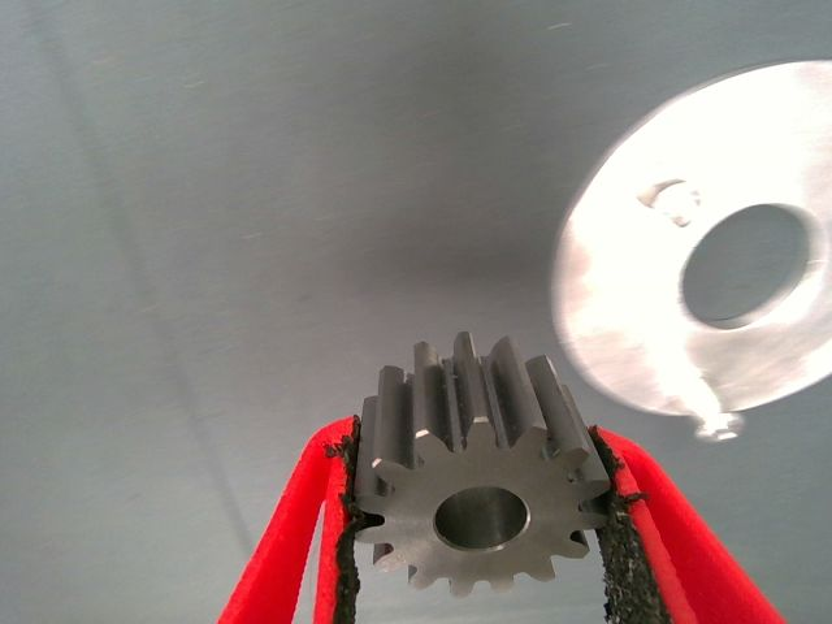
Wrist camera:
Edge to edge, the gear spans 40 mm.
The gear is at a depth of 76 mm.
